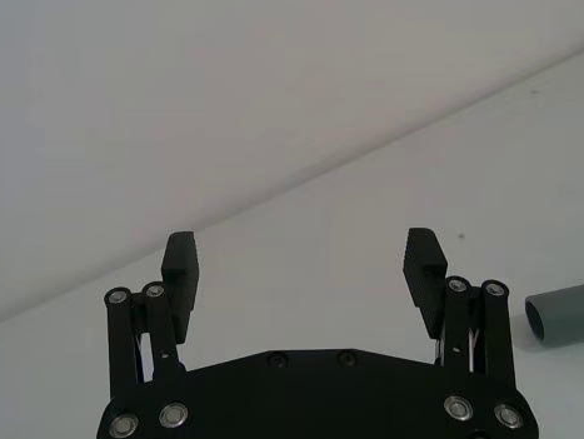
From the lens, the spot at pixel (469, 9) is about 46 cm away.
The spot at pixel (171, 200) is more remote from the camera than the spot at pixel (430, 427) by 32 cm.
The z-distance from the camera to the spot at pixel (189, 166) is 41 cm.
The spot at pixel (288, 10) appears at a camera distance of 38 cm.
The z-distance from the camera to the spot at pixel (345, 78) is 44 cm.
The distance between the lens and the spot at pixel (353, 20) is 42 cm.
